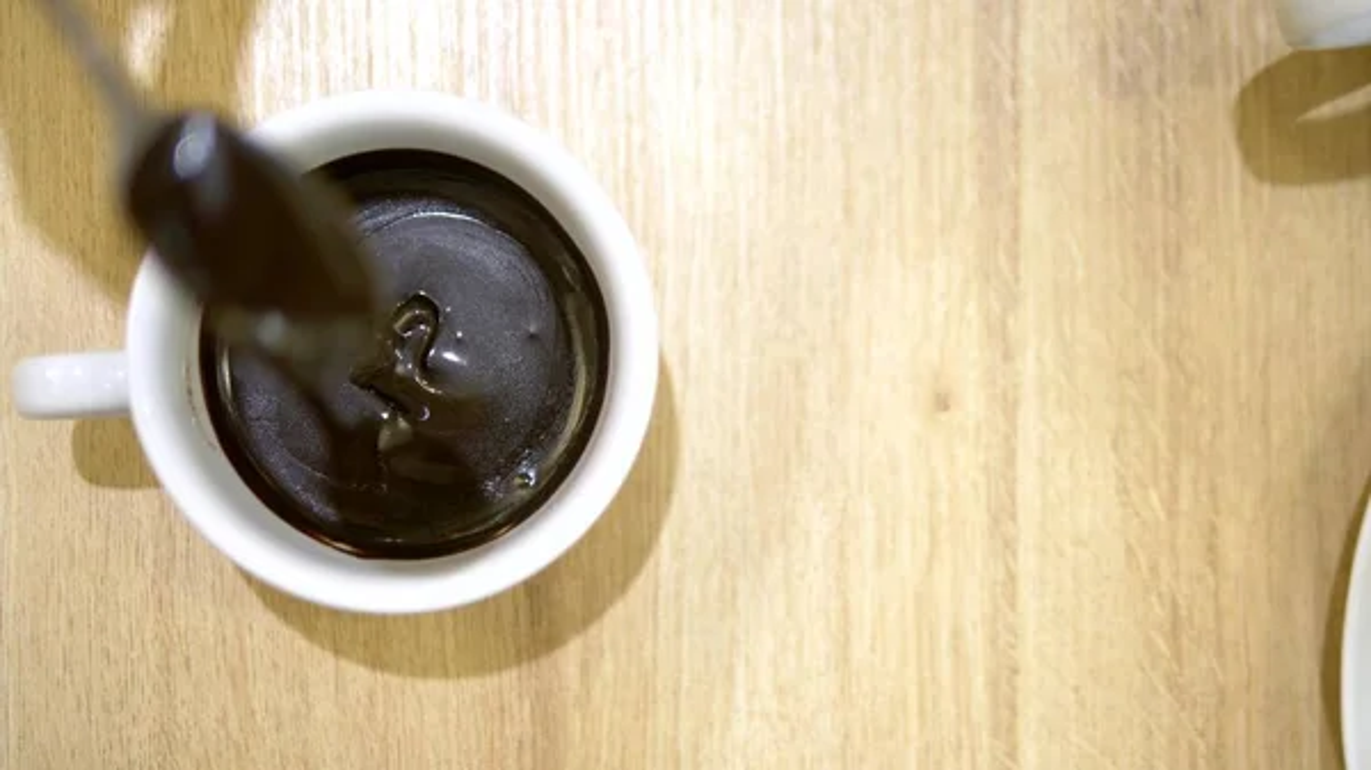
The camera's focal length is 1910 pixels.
From where this photo was taken, how far away is the melted chocolate in cup, in centimeters? Format: JSON
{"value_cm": 35.5}
Am I right that the spot at (257, 188) is closer to the camera than the spot at (423, 199), or not? Format: JSON
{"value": true}
How far away does the cup rim at pixel (289, 544) sit from the point where this was shot, in centimeters? Format: JSON
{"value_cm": 33.0}
Please determine how far apart the cup handle at pixel (71, 385) and the melted chocolate in cup at pixel (430, 371) are. [centimeters] Format: JSON
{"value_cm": 6.4}
camera to the cup handle at pixel (71, 385) distance pls
[centimeters] Format: JSON
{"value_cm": 32.7}
i need the depth for the spot at (62, 501)
[centimeters] Format: JSON
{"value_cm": 37.2}
